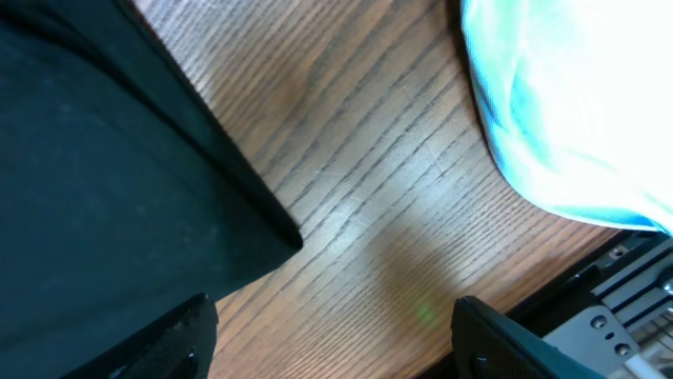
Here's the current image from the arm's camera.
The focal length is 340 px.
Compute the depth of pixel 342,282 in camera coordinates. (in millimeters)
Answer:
200
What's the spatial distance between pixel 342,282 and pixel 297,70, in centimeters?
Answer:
12.1
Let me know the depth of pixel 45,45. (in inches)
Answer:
5.1
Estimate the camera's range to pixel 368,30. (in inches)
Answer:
5.6
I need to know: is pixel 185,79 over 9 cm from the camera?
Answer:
Yes
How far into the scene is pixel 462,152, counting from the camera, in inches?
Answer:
6.8
